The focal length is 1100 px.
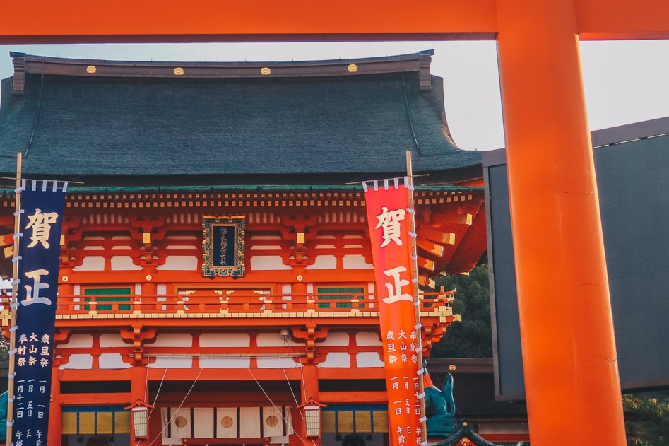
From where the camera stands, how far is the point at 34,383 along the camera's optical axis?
51.2 feet

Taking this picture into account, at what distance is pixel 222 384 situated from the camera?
79.2ft

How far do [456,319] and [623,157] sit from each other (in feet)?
32.2

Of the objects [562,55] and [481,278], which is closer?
[562,55]

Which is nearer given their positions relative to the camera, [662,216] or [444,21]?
[444,21]

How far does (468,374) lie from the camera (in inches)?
1039

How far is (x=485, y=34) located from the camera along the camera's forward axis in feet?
27.4

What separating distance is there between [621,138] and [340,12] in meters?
9.74

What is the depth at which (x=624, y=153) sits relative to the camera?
16995 millimetres

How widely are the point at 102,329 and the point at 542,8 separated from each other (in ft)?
53.3

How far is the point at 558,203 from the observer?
7.74 metres

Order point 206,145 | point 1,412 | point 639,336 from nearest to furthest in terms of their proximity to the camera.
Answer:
point 639,336
point 1,412
point 206,145

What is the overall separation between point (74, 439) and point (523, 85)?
1859 centimetres

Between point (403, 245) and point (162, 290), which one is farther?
point (162, 290)

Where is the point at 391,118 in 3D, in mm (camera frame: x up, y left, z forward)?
(2647, -1411, 28126)

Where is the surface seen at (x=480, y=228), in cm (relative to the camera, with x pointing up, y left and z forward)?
(-12, -323, 2505)

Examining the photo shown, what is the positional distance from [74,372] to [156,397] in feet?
5.88

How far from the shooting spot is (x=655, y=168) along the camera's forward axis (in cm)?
1683

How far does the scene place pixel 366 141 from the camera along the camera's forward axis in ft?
88.4

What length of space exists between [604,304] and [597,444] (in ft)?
3.12

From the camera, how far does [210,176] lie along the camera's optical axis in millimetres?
23691

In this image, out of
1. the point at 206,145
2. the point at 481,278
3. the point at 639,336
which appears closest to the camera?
the point at 639,336

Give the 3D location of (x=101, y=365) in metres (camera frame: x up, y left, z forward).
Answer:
(-2.99, 4.88, 22.79)
